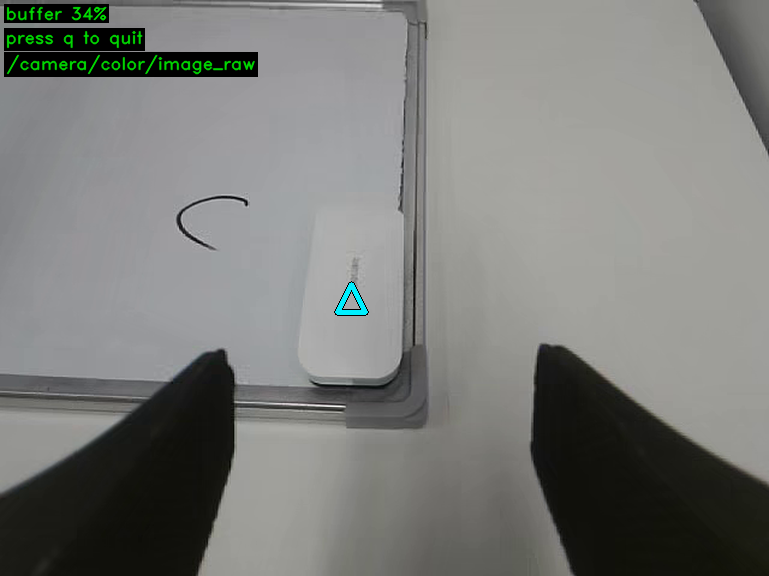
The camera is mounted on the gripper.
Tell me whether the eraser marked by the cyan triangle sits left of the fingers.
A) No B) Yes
B
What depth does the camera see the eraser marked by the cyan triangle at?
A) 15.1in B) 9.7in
A
